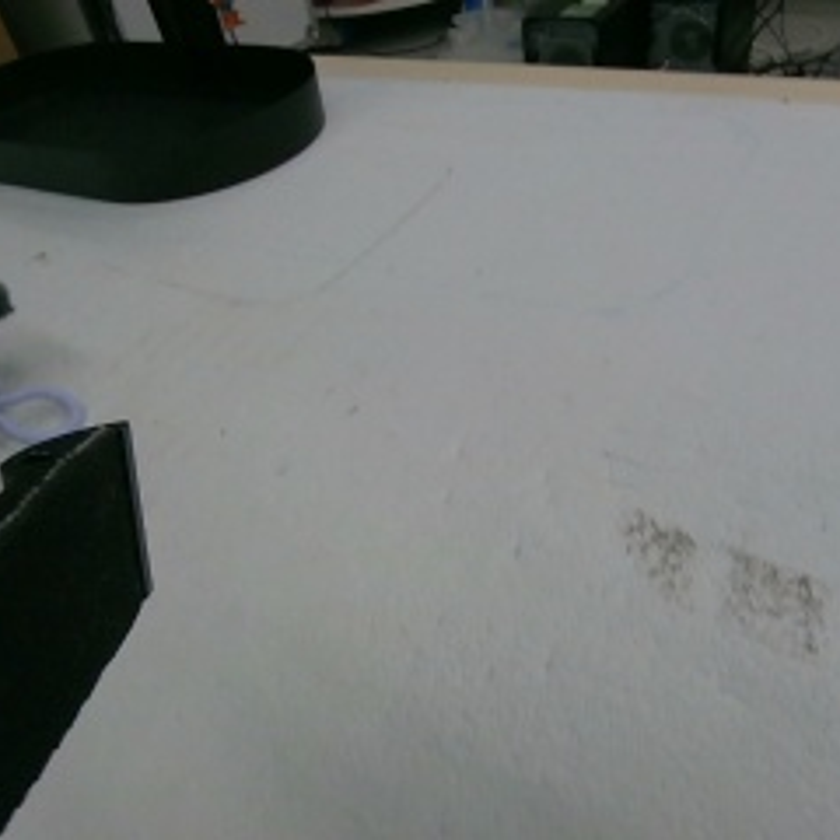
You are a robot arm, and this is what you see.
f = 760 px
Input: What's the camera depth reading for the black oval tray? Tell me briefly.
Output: Somewhere near 19.8 inches.
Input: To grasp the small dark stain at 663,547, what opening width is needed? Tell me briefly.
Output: 0.7 inches
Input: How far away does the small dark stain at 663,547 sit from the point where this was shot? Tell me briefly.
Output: The small dark stain at 663,547 sits about 7.6 inches away.
